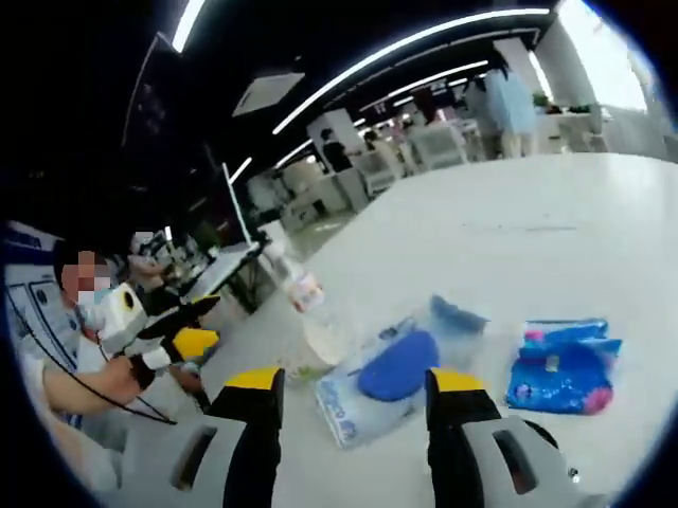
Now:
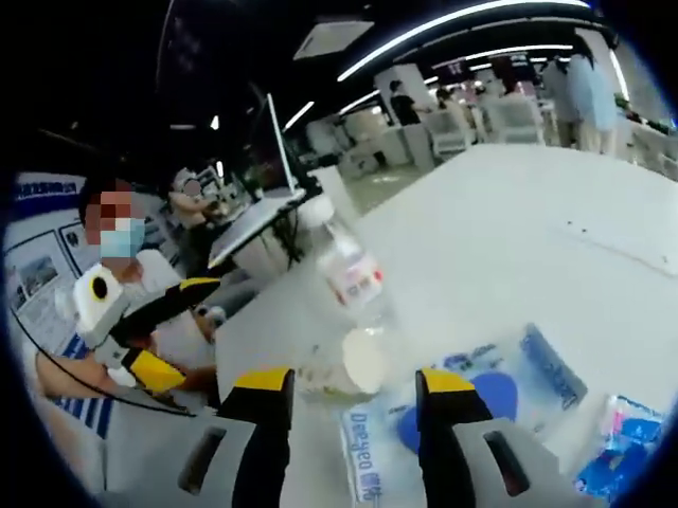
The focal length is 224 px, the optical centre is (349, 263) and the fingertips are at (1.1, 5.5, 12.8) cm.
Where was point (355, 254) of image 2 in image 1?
[303, 273]
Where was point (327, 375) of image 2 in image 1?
[300, 359]
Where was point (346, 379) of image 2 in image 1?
[317, 359]
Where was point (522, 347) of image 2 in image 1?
[431, 311]
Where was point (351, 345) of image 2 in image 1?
[314, 337]
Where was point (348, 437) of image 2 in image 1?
[322, 396]
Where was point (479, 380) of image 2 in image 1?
[404, 340]
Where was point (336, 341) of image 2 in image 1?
[302, 338]
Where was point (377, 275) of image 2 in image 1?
[320, 287]
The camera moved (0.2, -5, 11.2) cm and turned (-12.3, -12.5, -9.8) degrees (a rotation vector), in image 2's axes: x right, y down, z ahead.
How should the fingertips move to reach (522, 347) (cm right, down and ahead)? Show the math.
In image 1: (431, 311)
Lens distortion: too large to triangulate
Estimated depth ≈ 15.5 cm
Right of the camera ≈ 16.5 cm
Down from the camera ≈ 8.0 cm
Offset = (right, down, depth) - fingertips = (16.5, 8.0, 15.5) - (1.1, 5.5, 12.8) = (15.4, 2.5, 2.7) cm
Between the fingers? no
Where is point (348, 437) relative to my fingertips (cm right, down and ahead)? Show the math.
In image 1: (322, 396)
Lens distortion: too large to triangulate
Estimated depth ≈ 15.2 cm
Right of the camera ≈ -0.2 cm
Down from the camera ≈ 15.2 cm
Offset = (right, down, depth) - fingertips = (-0.2, 15.2, 15.2) - (1.1, 5.5, 12.8) = (-1.3, 9.7, 2.4) cm
Between the fingers? no
